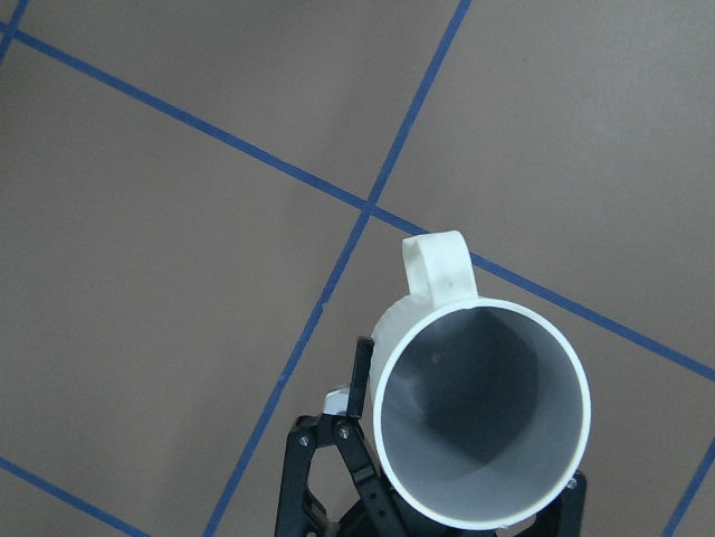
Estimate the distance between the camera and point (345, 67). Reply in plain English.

Point (345, 67) appears at a camera distance of 495 millimeters.

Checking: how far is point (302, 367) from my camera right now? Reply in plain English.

Along the camera's viewing axis, point (302, 367) is 507 millimeters out.

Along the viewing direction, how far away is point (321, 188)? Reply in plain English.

The picture puts point (321, 188) at a depth of 500 millimeters.

